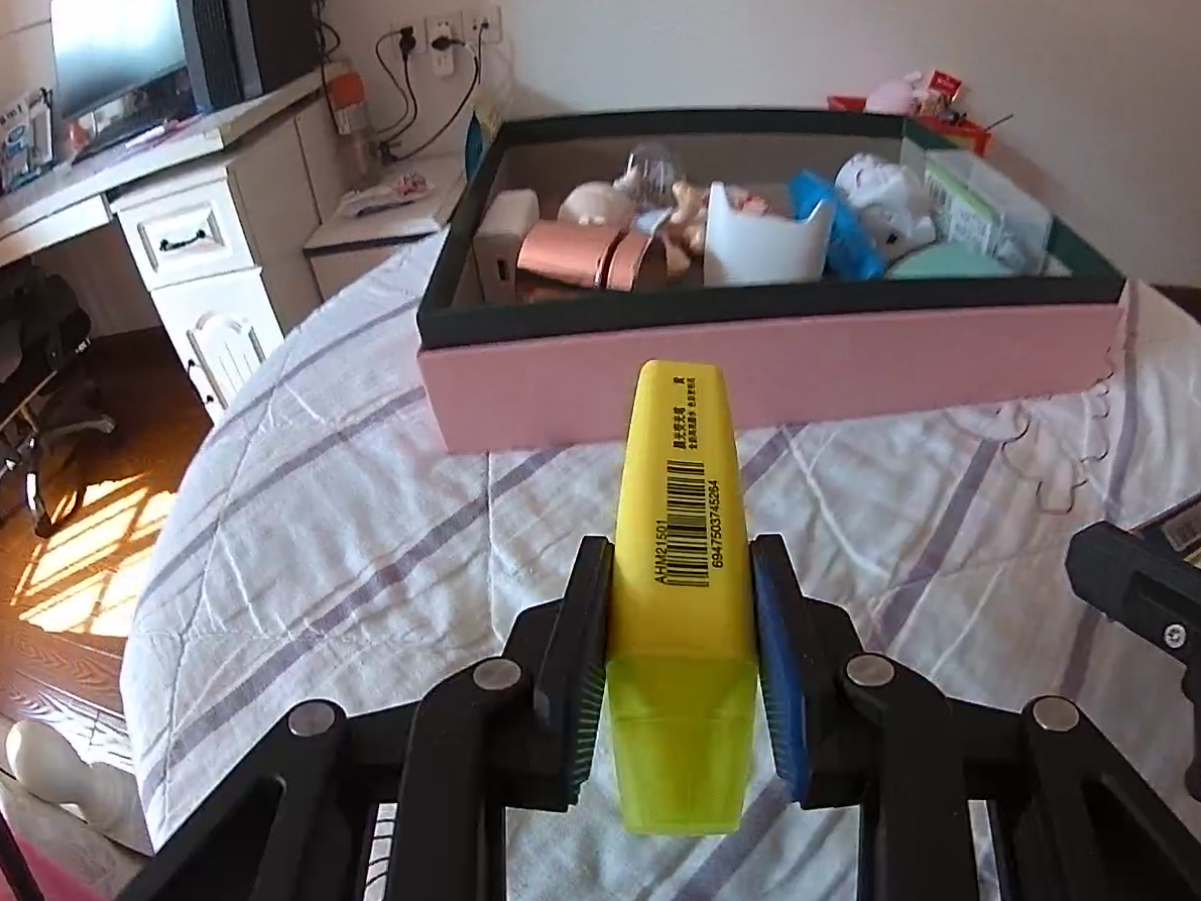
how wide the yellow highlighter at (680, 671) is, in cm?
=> approximately 2.4 cm
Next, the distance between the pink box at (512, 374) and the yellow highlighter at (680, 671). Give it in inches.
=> approximately 5.1 in
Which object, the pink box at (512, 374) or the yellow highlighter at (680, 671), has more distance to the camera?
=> the pink box
